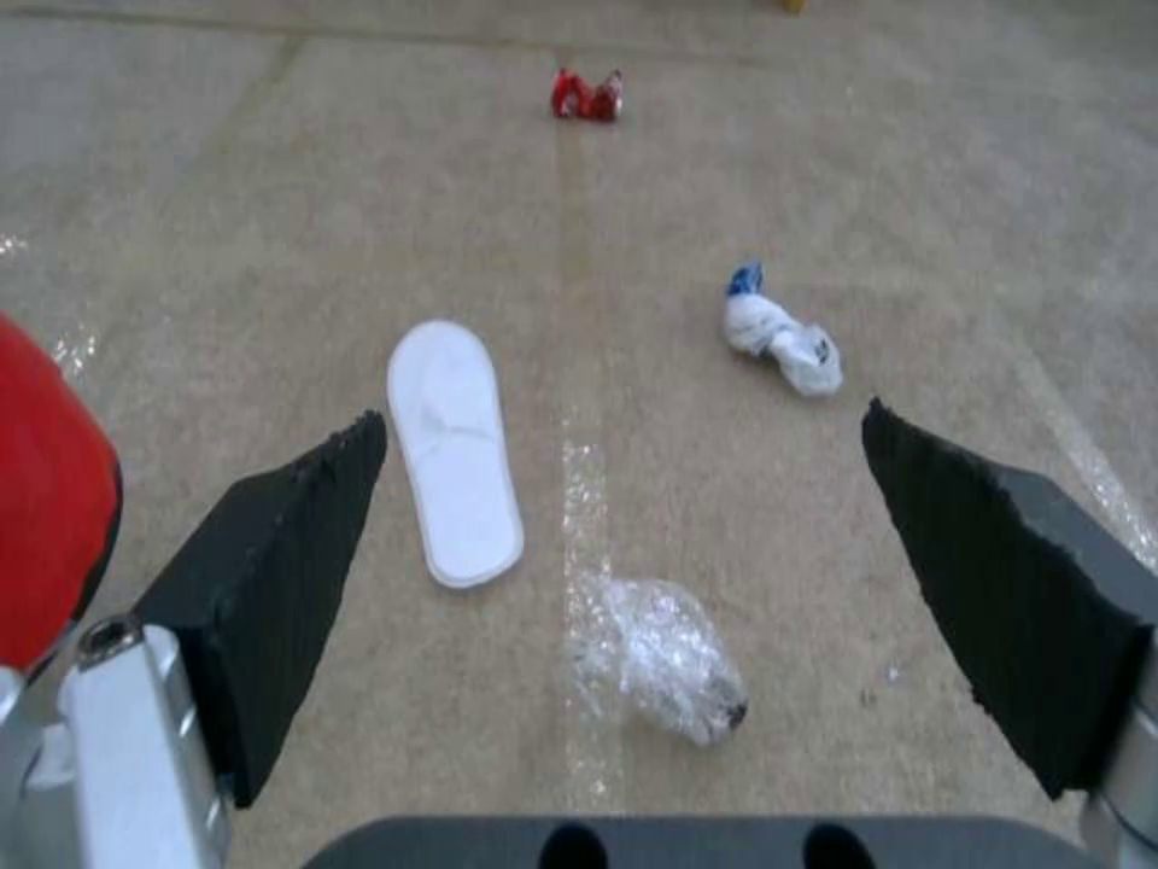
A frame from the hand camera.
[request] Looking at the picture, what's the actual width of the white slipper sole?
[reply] Roughly 0.098 meters
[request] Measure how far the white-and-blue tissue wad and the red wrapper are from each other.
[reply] Roughly 0.545 meters
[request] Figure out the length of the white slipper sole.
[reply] Roughly 0.277 meters
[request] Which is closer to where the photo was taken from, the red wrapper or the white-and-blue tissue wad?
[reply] The white-and-blue tissue wad
